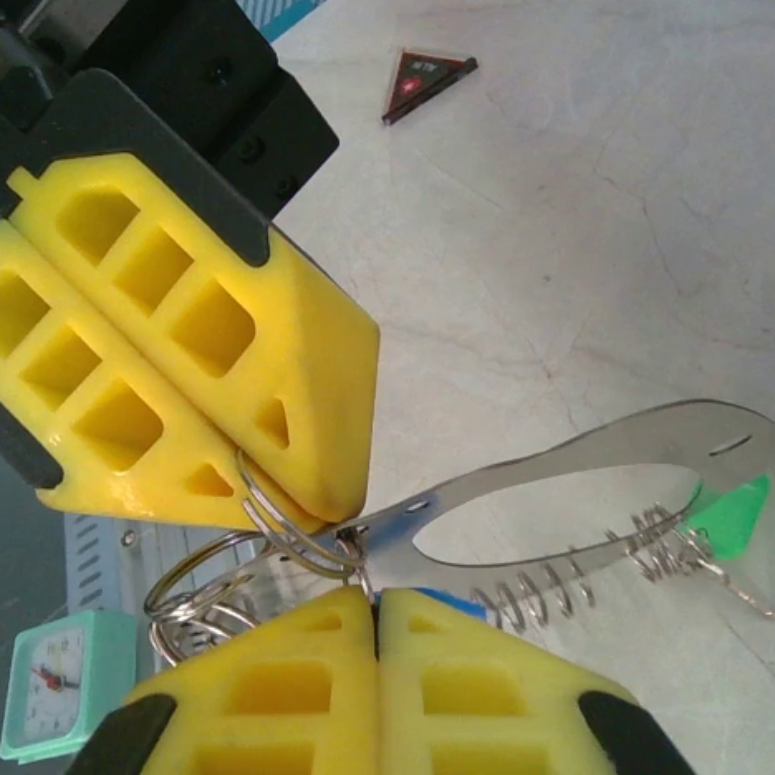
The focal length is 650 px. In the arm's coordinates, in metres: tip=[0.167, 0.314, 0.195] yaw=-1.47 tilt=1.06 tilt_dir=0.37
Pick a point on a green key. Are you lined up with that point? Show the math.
Green key: pixel (739, 519)
Spot straight below the gripper: (589, 710)
Error right in the picture ≈ 0.066 m
Error up in the picture ≈ 0.062 m
Picture right, in the arm's axes = (cos(yaw), sin(yaw)) = (cos(-1.47), sin(-1.47)) = (0.101, -0.995)
Picture up, in the arm's axes = (-sin(yaw), cos(yaw)) = (0.995, 0.101)
Move = error right × picture right + error up × picture up = 0.066 × (0.101, -0.995) + 0.062 × (0.995, 0.101) = (0.068, -0.059) m
Target = tip + move = (0.167, 0.314) + (0.068, -0.059) = (0.235, 0.255) m
Length of the move = √(0.068² + (-0.059)²) = 0.090 m
Lined up (within 0.02 m)? 0.090 ≥ 0.02, so no
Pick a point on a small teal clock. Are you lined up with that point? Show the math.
Small teal clock: pixel (60, 684)
Spot straight below the gripper: (589, 710)
Error right in the picture ≈ -0.245 m
Error up in the picture ≈ 0.018 m
Picture right, in the arm's axes = (cos(yaw), sin(yaw)) = (cos(-1.47), sin(-1.47)) = (0.101, -0.995)
Picture up, in the arm's axes = (-sin(yaw), cos(yaw)) = (0.995, 0.101)
Move = error right × picture right + error up × picture up = -0.245 × (0.101, -0.995) + 0.018 × (0.995, 0.101) = (-0.007, 0.246) m
Target = tip + move = (0.167, 0.314) + (-0.007, 0.246) = (0.160, 0.560) m
Length of the move = √((-0.007)² + 0.246²) = 0.246 m
Lined up (within 0.02 m)? 0.246 ≥ 0.02, so no
